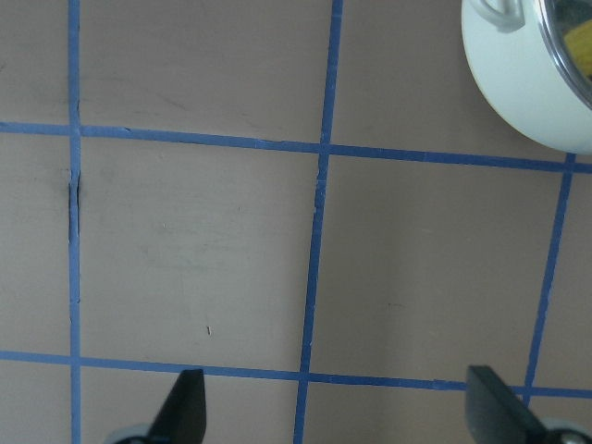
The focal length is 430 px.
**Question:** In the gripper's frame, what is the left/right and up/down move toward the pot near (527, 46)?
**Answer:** 14.6 cm to the right / 16.5 cm up

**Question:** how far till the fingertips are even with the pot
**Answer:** around 15.1 cm

